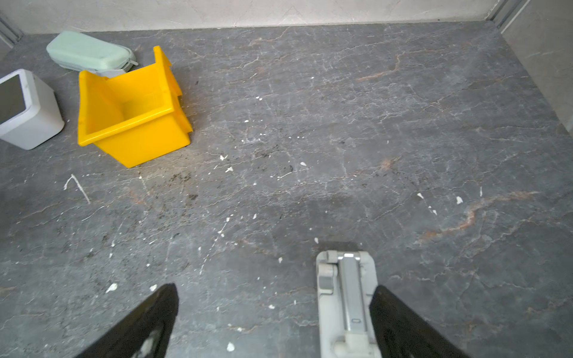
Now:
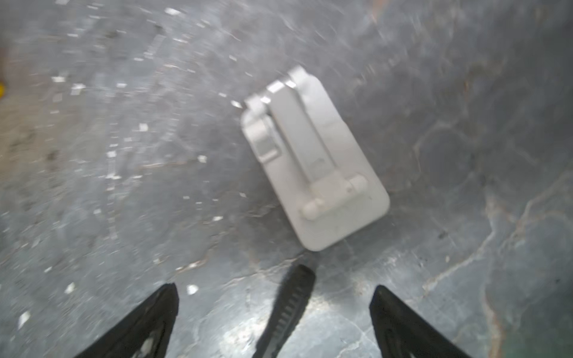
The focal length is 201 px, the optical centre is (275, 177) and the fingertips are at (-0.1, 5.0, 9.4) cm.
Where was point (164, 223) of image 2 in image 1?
[236, 285]
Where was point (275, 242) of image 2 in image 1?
[301, 351]
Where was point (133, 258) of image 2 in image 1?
[205, 296]
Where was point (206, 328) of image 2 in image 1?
out of view
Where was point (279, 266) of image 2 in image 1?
out of view
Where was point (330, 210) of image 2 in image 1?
out of view
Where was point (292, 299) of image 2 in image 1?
out of view
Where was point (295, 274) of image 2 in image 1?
out of view
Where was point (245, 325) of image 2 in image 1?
out of view
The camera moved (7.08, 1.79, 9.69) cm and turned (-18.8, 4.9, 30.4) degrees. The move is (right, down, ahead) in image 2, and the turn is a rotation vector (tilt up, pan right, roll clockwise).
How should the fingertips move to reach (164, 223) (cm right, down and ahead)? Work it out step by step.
In image 1: (236, 285)
Lens distortion: small
Without the rotation = (236, 285) rotated by (18.8, -4.9, -30.4) degrees = (262, 222)
Shift in x = 262 - 164 = 98 px
Pixels from centre = 262 - 275 = -13 px
Depth = (focal length * move right - pixels from centre * move ahead) / shift = (201 * 7.08 - (-13) * 9.69) / 98 = (1423.08 - (-125.97)) / 98 = 1549.05 / 98 = 15.8 cm
Right of the camera ~ -8.7 cm
Down from the camera ~ 3.3 cm
From the fingertips = (right, down, depth) - fingertips = (-8.7, 3.3, 15.8) - (-0.1, 5.0, 9.4) = (-8.6, -1.7, 6.4) cm
If I closed now, would that point be between the fingertips? no
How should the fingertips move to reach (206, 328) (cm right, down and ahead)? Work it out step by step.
In image 1: out of view, so can't triangulate
Estimated depth ~ 15.4 cm
Right of the camera ~ -5.3 cm
Down from the camera ~ 10.8 cm
From the fingertips = (right, down, depth) - fingertips = (-5.3, 10.8, 15.4) - (-0.1, 5.0, 9.4) = (-5.2, 5.8, 6.0) cm
If I closed now, would that point be between the fingertips? no
